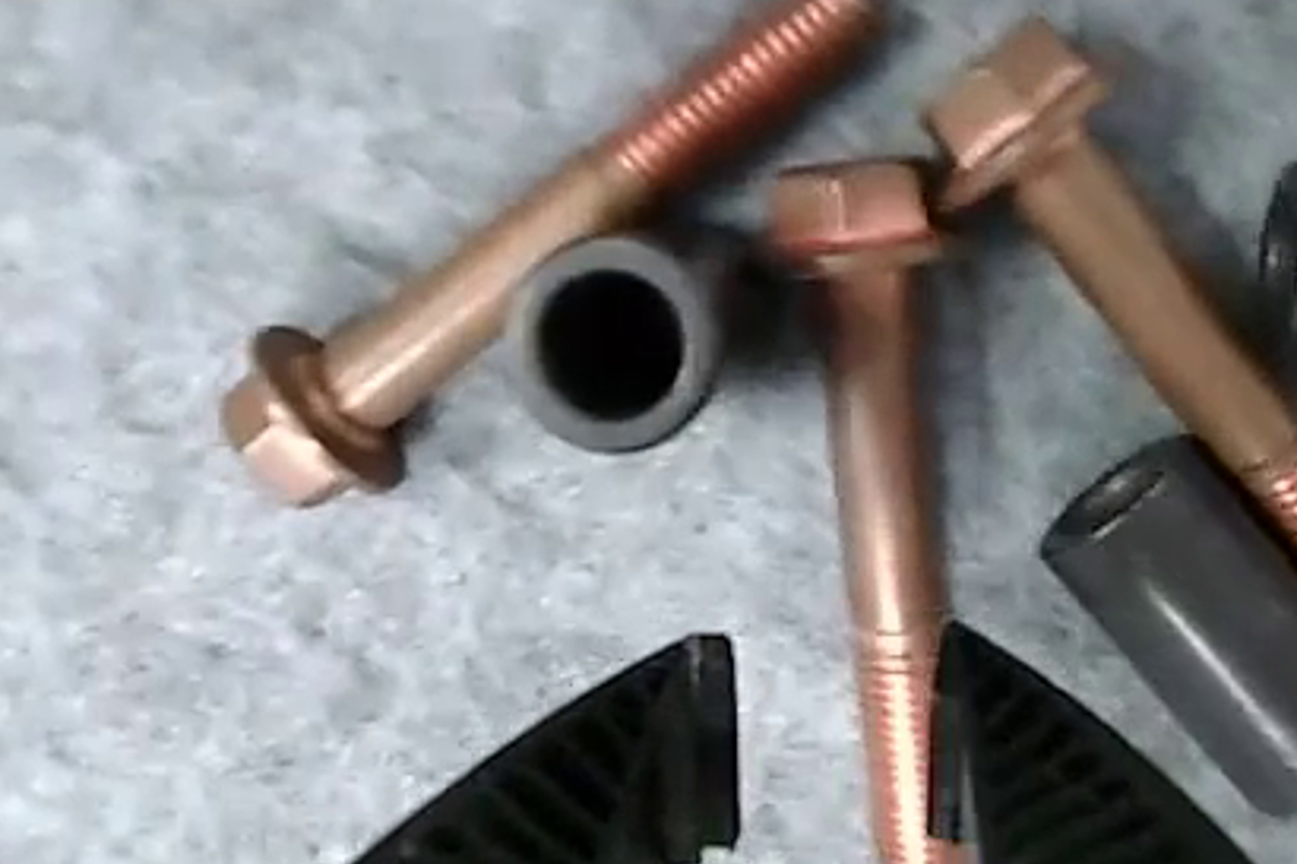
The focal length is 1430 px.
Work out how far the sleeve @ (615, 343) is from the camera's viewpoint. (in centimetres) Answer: Roughly 14.1 cm
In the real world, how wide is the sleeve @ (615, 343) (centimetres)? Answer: Roughly 1.9 cm
